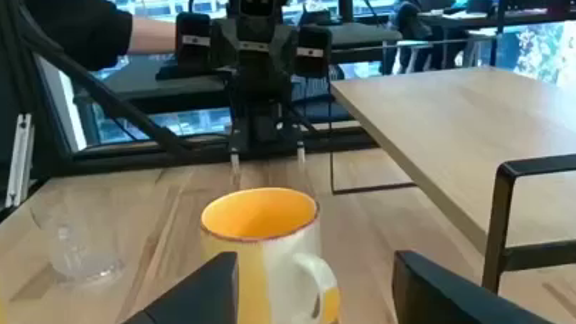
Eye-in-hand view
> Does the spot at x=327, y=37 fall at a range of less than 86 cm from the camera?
yes
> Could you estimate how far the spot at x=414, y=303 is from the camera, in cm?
approx. 9.1 cm
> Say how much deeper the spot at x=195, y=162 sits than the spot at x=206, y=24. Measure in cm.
approx. 19.5 cm
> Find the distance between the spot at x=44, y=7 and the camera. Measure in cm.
approx. 73.7 cm
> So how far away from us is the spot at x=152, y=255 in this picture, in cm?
approx. 46.9 cm
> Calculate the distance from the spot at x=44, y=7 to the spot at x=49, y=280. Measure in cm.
approx. 49.7 cm
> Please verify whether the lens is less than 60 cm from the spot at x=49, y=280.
yes
